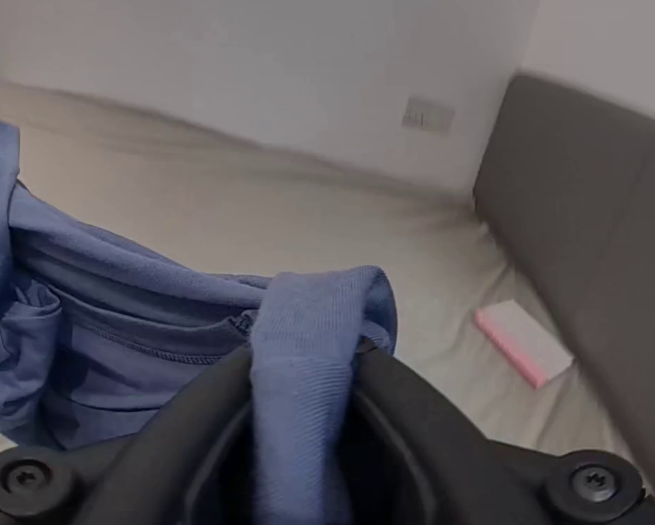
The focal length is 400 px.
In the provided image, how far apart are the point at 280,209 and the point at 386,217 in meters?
0.316

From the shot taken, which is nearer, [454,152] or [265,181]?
[265,181]

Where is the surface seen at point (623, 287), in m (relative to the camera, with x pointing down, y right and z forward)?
(0.087, 0.568, 0.641)

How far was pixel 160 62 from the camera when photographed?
1190 millimetres

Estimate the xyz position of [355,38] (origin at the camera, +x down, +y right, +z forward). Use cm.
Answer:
(-72.8, 9.9, 115.4)

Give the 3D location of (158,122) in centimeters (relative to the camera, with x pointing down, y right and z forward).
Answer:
(-46.7, -60.2, 124.6)

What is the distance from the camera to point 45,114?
104.0 centimetres

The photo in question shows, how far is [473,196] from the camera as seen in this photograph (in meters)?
1.390

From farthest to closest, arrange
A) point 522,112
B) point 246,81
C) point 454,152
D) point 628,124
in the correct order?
1. point 454,152
2. point 246,81
3. point 522,112
4. point 628,124

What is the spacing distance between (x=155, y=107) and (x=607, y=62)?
58.19 inches

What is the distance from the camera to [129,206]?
81.5cm

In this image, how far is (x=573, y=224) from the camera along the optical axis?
2.686 feet

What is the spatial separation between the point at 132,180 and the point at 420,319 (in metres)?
0.757

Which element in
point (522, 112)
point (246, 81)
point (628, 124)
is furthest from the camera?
point (246, 81)

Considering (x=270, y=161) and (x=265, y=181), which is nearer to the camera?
(x=265, y=181)

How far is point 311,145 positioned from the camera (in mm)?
1367

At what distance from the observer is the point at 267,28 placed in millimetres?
1134

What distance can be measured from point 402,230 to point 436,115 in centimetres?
50.6

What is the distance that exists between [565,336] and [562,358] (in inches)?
2.63

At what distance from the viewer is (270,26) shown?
112.9 cm

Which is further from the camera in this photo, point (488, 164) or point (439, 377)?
point (488, 164)

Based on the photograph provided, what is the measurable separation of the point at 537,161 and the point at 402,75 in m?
0.548

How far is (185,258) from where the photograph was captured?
745mm
